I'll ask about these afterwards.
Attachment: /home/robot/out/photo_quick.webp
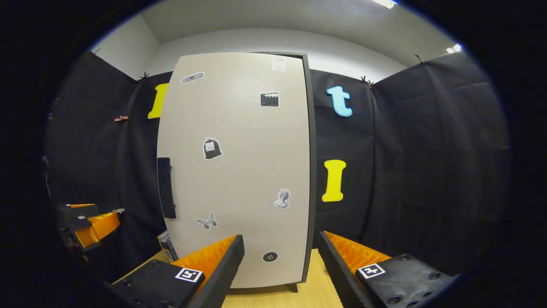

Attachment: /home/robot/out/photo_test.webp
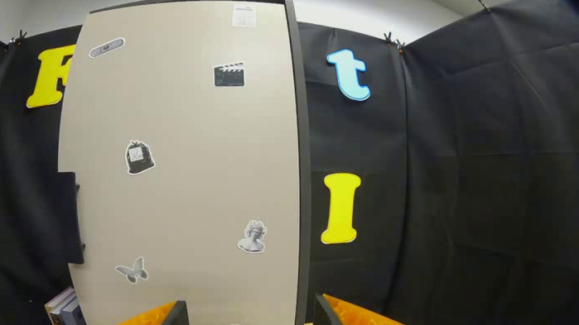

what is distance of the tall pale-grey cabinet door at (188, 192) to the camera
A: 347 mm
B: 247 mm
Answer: A: 347 mm
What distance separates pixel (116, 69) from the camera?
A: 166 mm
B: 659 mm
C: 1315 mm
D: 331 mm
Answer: D: 331 mm
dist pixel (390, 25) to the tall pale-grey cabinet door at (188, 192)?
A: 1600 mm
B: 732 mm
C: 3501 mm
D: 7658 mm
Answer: A: 1600 mm
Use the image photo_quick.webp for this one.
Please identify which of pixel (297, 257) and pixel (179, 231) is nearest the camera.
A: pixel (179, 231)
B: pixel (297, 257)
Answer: A: pixel (179, 231)
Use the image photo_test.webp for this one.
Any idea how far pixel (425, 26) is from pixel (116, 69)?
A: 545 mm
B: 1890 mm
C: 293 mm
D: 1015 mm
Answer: B: 1890 mm
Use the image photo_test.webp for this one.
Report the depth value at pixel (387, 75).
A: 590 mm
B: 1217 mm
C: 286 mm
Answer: B: 1217 mm
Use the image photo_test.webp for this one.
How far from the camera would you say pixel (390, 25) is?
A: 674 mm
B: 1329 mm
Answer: B: 1329 mm
